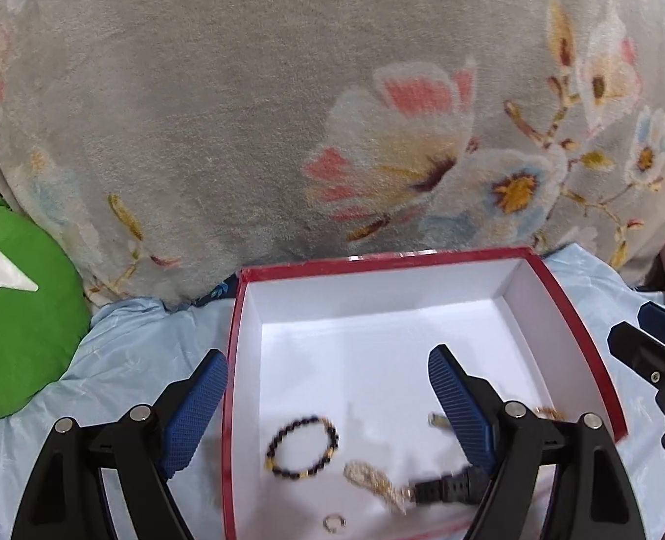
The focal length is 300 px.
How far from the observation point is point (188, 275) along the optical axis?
1.214 ft

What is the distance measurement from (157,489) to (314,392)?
9.80 inches

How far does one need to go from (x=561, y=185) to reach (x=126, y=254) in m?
0.601

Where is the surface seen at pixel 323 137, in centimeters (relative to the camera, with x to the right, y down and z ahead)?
(-0.8, -12.2, 25.9)

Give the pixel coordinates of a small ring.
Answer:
[333,522]

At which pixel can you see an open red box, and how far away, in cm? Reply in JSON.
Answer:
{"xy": [570, 321], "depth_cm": 23.6}

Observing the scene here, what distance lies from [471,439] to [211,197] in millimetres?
309

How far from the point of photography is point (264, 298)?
30.7cm

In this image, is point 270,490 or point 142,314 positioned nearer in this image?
point 270,490

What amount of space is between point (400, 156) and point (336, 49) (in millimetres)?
124

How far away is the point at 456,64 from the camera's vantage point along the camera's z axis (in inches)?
8.17

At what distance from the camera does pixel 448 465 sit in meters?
0.220

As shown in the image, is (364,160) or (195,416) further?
(364,160)

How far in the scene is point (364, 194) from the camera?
0.312m

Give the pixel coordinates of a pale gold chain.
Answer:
[372, 480]

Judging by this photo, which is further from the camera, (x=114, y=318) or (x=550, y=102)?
(x=114, y=318)

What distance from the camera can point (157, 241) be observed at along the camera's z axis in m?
0.323

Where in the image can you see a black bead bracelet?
(302,448)

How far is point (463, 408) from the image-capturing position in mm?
81

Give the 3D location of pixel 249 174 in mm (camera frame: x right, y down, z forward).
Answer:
(-83, -95, 282)

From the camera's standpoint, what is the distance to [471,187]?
1.050 feet
